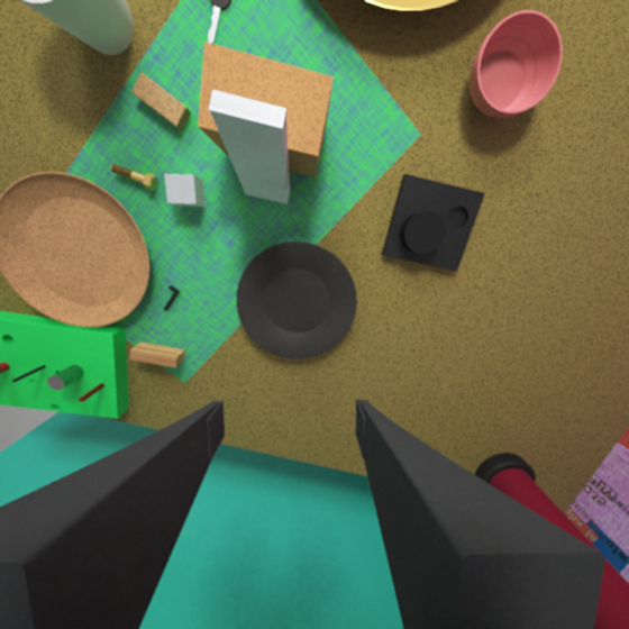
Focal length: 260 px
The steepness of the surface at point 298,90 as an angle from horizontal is 0°.
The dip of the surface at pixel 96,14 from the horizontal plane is 81°.
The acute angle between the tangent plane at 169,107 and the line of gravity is 90°.
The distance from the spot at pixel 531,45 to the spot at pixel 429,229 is 20.2 cm.
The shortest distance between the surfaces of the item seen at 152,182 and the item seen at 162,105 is 5.8 cm.
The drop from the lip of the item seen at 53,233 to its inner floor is 1.4 cm.
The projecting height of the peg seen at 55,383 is 3.0 cm.
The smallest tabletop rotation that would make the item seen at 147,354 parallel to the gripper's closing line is 12°.
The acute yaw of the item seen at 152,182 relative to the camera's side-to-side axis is 20°.
